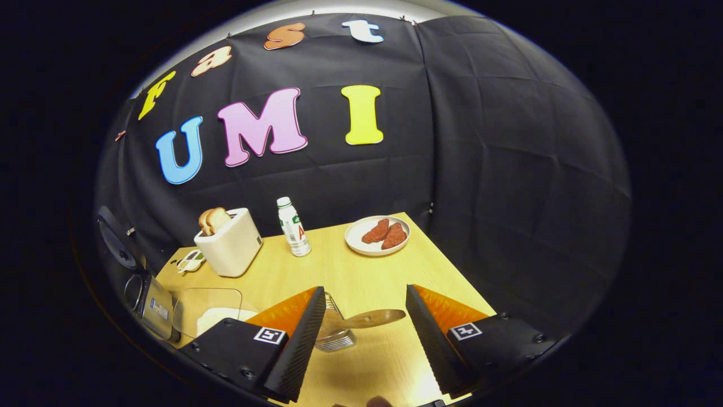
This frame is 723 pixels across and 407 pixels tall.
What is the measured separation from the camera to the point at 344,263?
0.481 meters

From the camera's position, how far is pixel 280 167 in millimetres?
670

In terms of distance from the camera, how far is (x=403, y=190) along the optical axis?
86.5cm

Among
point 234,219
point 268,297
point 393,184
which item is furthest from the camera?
point 393,184

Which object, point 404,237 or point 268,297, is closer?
point 268,297

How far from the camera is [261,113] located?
0.558 m

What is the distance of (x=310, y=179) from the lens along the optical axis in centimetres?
72.6

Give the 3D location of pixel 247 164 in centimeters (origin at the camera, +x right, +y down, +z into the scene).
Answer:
(-47.5, -20.8, 62.1)

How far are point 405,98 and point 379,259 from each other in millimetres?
795

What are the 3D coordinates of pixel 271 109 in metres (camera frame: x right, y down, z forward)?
(-0.368, -0.455, 0.566)

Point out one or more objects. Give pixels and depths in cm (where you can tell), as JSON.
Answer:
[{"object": "wooden spoon", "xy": [370, 319]}, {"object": "chopstick holder", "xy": [338, 343]}, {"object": "table", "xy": [373, 277], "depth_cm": 41.2}]

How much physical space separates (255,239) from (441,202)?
2.835 ft

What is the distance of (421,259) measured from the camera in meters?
0.441

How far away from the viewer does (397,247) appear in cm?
48.2

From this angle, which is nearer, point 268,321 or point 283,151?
point 268,321

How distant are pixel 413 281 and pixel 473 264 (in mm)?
607

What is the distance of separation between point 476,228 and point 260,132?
1.064 metres

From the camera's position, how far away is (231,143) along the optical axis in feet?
1.839
